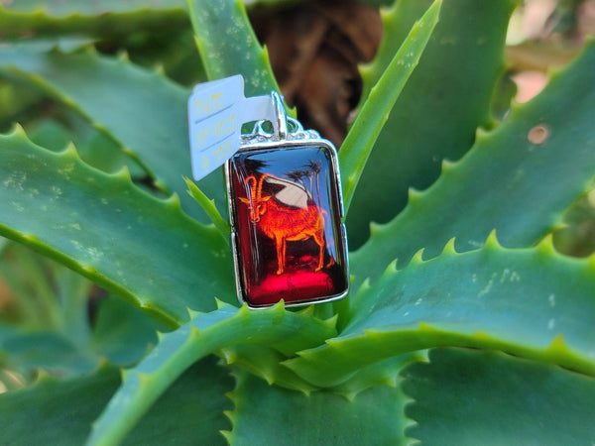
- lens-to-amber pendant distance: 0.17 meters.
- the silver pendant bail camera depth: 0.17 meters.
- camera depth of the white paper price tag: 0.16 meters.
